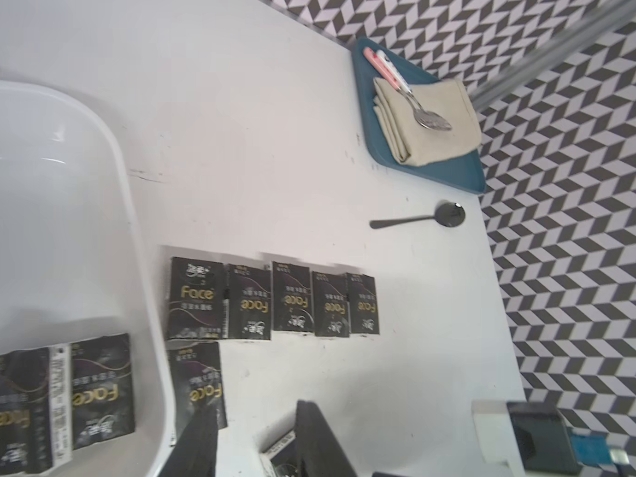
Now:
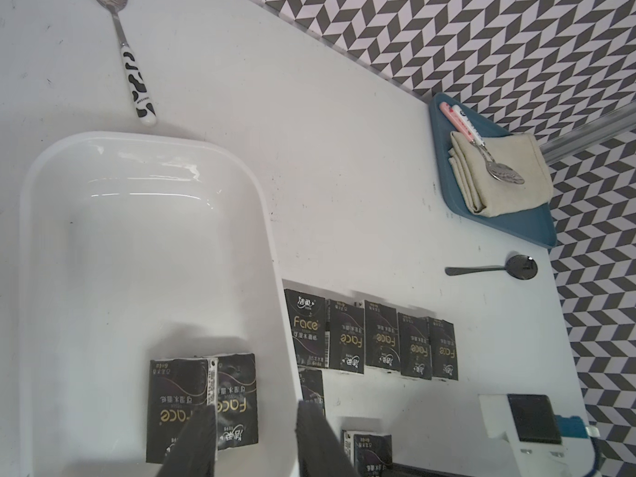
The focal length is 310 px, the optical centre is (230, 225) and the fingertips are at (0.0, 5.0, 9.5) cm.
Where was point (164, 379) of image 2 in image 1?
out of view
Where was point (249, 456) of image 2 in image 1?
[124, 450]
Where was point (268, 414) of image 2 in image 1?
[147, 399]
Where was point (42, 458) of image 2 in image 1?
out of view
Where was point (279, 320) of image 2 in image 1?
[142, 295]
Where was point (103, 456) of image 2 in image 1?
out of view
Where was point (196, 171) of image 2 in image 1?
[35, 125]
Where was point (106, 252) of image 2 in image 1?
out of view
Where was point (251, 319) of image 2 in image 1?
[123, 295]
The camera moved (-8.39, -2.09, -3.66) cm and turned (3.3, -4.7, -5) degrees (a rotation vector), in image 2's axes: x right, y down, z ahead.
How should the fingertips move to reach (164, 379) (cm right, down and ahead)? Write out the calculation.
In image 1: out of view, so can't triangulate
Depth ≈ 22.6 cm
Right of the camera ≈ -4.8 cm
Down from the camera ≈ 10.5 cm
From the fingertips = (right, down, depth) − fingertips = (-4.8, 10.5, 22.6) − (0.0, 5.0, 9.5) = (-4.8, 5.5, 13.1) cm
Would the fingertips close on that exact spot? no
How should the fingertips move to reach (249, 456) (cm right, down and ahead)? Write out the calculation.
In image 1: (124, 450)
Lens distortion: small
With the camera's turn undone = (124, 450) rotated by (-3.3, 4.7, 5) degrees = (128, 462)
Disparity in x = 128 − 249 = -121 px
Pixels from centre = 128 − 230 = -102 px
Depth = (focal length × move right − pixels from centre × move ahead) / disparity = (310 × (-8.39) − (-102) × (-3.66)) / (-121) = (-2600.9 − 373.32) / (-121) = -2974.22 / (-121) = 24.6 cm
Right of the camera ≈ 1.5 cm
Down from the camera ≈ 17.1 cm
From the fingertips = (right, down, depth) − fingertips = (1.5, 17.1, 24.6) − (0.0, 5.0, 9.5) = (1.5, 12.1, 15.1) cm
Would the fingertips close on that exact spot? no
